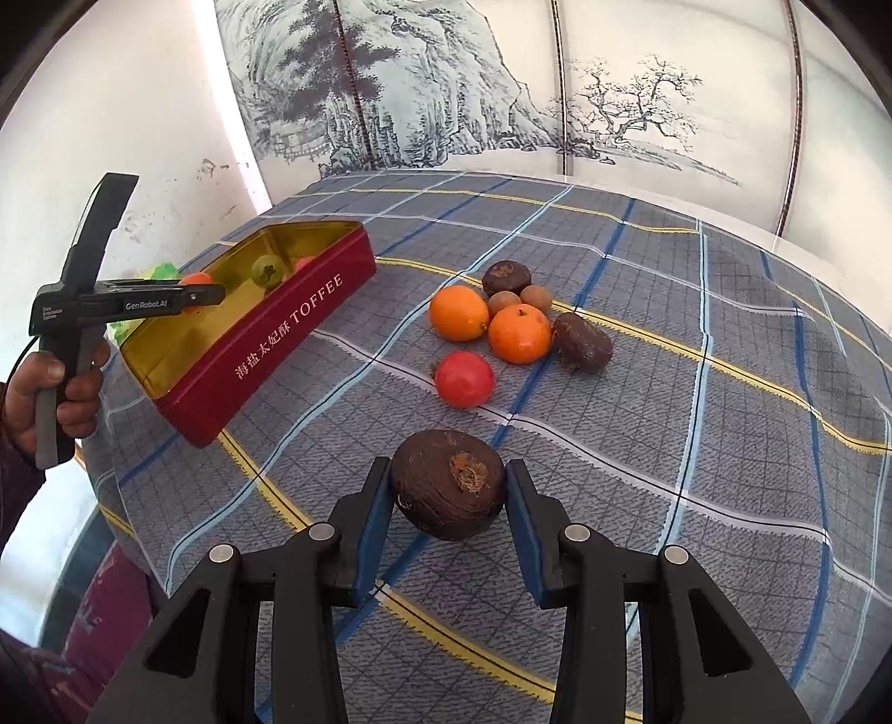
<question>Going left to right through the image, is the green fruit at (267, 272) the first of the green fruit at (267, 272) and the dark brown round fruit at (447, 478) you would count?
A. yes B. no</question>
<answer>A</answer>
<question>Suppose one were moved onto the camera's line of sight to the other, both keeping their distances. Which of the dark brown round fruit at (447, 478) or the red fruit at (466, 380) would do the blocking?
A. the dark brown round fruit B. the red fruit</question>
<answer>A</answer>
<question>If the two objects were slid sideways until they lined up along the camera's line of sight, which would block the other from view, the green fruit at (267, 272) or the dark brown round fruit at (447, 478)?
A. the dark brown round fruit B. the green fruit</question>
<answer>A</answer>
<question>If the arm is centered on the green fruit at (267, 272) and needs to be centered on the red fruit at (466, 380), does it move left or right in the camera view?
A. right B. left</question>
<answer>A</answer>
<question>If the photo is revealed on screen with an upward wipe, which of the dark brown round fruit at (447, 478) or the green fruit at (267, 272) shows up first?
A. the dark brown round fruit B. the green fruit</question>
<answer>A</answer>
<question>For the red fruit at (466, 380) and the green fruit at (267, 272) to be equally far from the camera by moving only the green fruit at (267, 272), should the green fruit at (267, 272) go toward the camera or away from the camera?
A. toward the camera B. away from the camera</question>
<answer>A</answer>
